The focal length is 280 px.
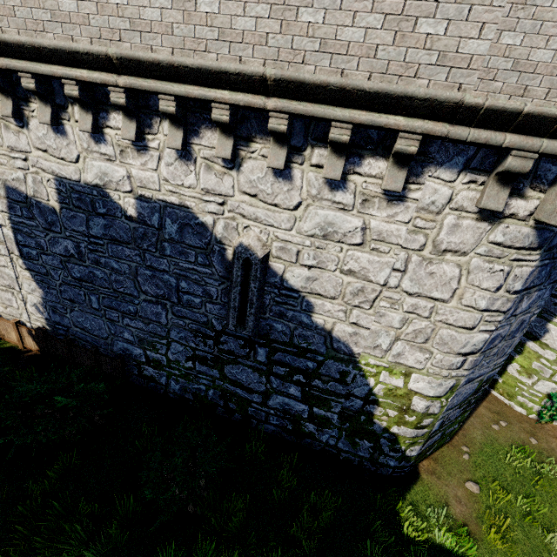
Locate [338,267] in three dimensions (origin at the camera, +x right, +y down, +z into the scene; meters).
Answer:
(1.18, -0.22, 5.54)

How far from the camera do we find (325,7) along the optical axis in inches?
142

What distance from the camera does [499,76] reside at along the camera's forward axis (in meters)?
3.46

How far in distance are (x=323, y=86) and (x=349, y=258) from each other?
2.85 metres

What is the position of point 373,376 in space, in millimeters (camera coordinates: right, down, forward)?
(2177, 2237, 6363)

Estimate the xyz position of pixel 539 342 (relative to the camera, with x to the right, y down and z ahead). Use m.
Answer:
(9.00, 2.21, 9.62)

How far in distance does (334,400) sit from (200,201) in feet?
18.6

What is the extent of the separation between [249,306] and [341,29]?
498cm

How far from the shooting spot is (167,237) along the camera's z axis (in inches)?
249

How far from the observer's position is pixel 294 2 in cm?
368

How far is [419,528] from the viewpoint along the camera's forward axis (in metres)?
6.52

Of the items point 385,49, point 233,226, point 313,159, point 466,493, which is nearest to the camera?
point 385,49

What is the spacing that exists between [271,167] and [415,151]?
2281mm

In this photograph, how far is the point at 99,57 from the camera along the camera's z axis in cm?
462

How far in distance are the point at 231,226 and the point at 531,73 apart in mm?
4927

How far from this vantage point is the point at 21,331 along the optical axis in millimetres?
9125

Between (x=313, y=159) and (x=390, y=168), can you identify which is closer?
(x=390, y=168)

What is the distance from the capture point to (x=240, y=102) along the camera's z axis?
4.40m

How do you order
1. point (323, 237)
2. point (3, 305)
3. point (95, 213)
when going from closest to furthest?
point (323, 237) → point (95, 213) → point (3, 305)

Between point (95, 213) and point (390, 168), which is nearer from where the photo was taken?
point (390, 168)

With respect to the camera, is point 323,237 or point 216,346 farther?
point 216,346

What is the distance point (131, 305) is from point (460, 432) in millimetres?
10977

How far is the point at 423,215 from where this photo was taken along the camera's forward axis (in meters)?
4.75
